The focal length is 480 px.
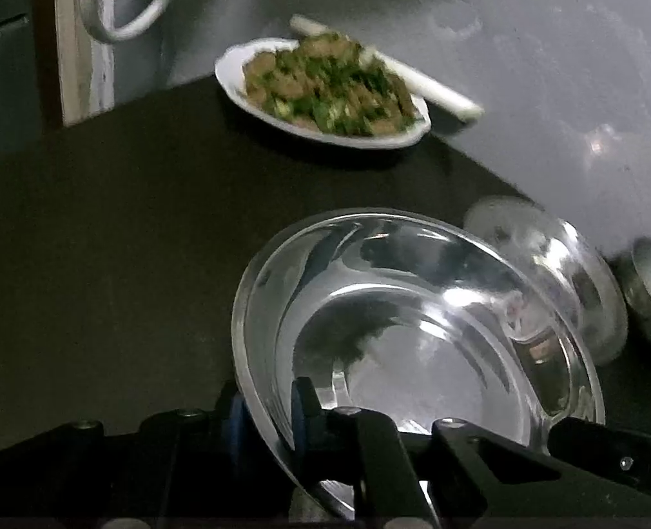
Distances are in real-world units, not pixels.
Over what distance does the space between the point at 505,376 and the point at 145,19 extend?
55.5 cm

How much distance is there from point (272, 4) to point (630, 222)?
1.501 feet

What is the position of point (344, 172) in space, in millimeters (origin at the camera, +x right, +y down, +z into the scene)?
(16, -75, 390)

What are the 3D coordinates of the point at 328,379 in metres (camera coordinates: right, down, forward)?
(0.002, 0.043, 0.178)

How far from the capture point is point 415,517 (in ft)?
0.203

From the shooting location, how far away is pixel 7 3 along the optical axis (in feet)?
2.183

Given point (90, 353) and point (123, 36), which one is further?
point (123, 36)

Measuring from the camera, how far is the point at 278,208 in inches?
13.37

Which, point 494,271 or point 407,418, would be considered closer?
point 407,418

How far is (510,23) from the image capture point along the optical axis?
1.247 ft

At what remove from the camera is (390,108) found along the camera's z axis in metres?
0.410

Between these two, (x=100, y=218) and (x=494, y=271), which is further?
(x=100, y=218)

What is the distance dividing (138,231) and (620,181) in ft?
1.359

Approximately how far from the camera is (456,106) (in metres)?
0.438

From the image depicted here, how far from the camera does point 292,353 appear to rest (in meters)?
0.176

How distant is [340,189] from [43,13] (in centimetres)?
54.3

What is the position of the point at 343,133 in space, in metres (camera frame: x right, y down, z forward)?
(0.016, -0.105, 0.381)

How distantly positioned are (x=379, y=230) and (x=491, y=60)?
0.301 meters

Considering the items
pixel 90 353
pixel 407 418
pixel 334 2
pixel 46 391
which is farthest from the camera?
pixel 334 2

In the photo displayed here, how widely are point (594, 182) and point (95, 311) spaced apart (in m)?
0.431

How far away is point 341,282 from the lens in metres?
0.202

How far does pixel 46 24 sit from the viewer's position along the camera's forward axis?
55.4 cm

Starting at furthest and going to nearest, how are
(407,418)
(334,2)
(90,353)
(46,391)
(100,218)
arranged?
(334,2)
(100,218)
(90,353)
(46,391)
(407,418)
